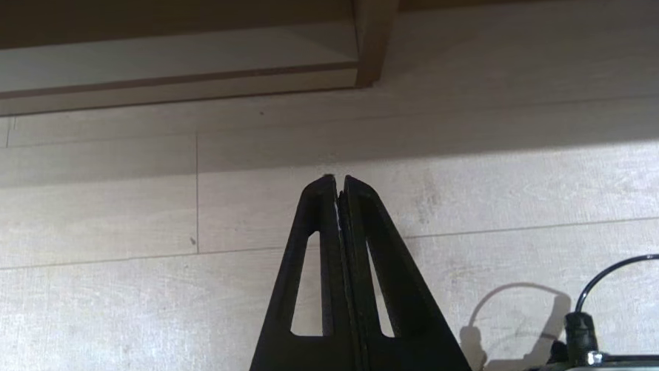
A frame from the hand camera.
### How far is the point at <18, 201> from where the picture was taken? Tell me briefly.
The camera is 27.7 inches from the point at <18, 201>.

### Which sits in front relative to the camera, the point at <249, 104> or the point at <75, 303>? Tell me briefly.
The point at <75, 303> is nearer.

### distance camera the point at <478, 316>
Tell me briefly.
Looks like 26.6 inches.

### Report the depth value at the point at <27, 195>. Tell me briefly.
Its depth is about 27.9 inches.

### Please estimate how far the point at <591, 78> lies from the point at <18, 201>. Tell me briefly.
Around 36.0 inches.

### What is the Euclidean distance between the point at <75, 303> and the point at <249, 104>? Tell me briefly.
Close to 15.6 inches.

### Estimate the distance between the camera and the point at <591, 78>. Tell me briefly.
Roughly 31.4 inches from the viewpoint.

